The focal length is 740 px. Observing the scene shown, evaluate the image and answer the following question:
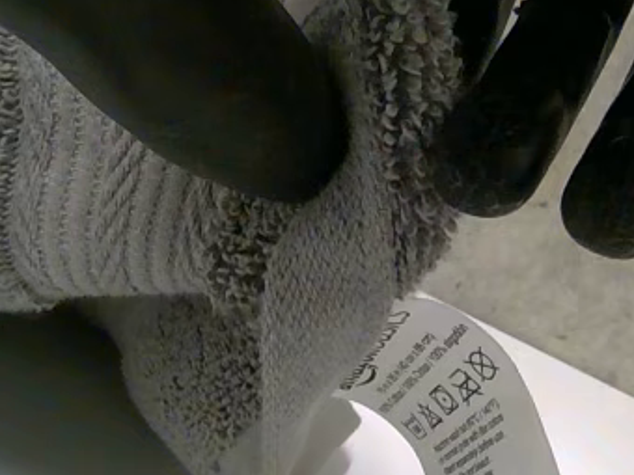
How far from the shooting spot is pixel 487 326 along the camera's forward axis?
603 mm

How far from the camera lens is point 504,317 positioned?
608 millimetres

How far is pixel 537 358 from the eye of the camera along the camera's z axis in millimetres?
575

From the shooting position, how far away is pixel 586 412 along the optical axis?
496mm

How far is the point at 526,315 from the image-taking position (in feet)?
1.975

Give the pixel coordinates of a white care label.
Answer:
(465,446)

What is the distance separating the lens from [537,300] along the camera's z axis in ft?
1.961
